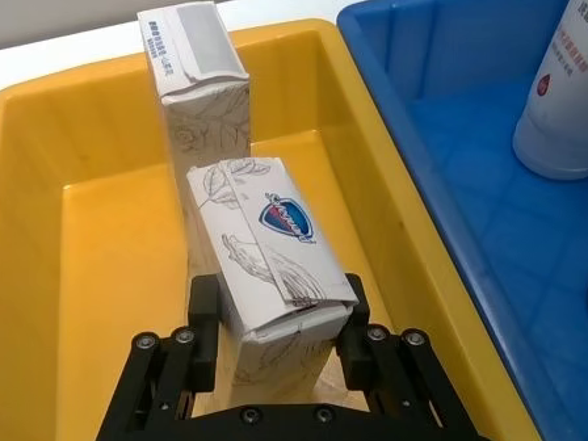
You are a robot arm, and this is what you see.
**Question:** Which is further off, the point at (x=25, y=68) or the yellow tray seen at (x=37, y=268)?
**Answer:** point at (x=25, y=68)

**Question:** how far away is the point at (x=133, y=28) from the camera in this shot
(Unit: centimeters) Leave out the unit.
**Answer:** 39.2

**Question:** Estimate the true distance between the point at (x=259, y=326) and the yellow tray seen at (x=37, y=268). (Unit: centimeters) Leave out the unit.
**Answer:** 14.7

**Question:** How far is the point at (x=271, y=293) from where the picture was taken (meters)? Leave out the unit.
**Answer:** 0.146

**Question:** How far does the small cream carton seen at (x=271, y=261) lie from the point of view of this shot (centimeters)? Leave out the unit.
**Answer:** 15.1

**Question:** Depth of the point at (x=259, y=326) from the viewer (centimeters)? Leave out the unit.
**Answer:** 14.2

